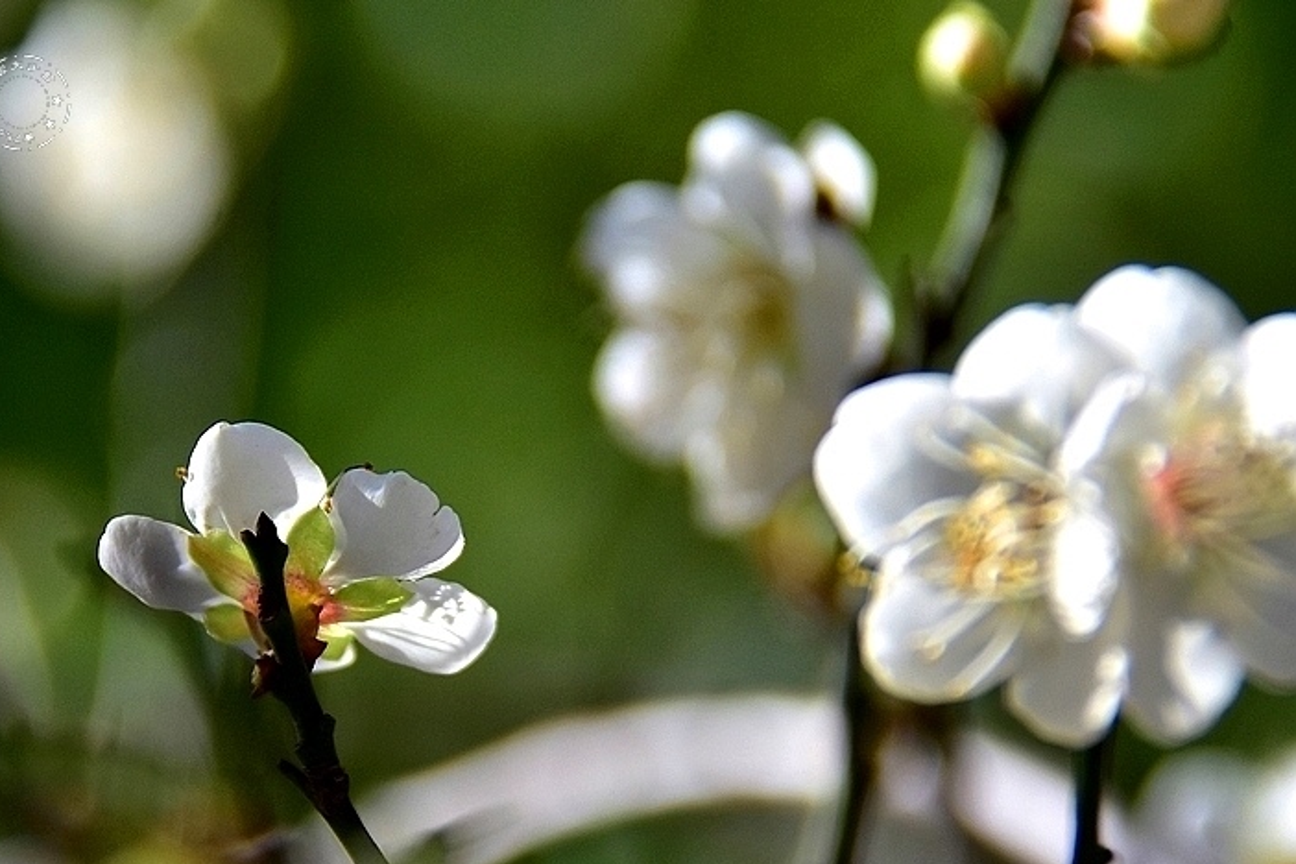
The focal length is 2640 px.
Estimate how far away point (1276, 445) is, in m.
0.171
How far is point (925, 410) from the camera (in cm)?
16.7
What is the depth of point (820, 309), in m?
0.194
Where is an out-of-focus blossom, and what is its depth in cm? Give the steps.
Location: (981, 527)
Endpoints: (970, 346), (1044, 737)
Size in the image = sqrt((1044 - 970)**2 + (737 - 346)**2) = 398 px
Real size ~ 2.5 cm
Distance from the camera = focal length * real size / size in the image = 2640 * 2.5 / 398 = 16.6 cm
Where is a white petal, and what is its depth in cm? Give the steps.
Location: (885, 458)
Endpoints: (852, 545), (924, 373)
Size in the image = sqrt((924 - 852)**2 + (545 - 373)**2) = 186 px
Real size ~ 1.2 cm
Distance from the camera = focal length * real size / size in the image = 2640 * 1.2 / 186 = 17.0 cm
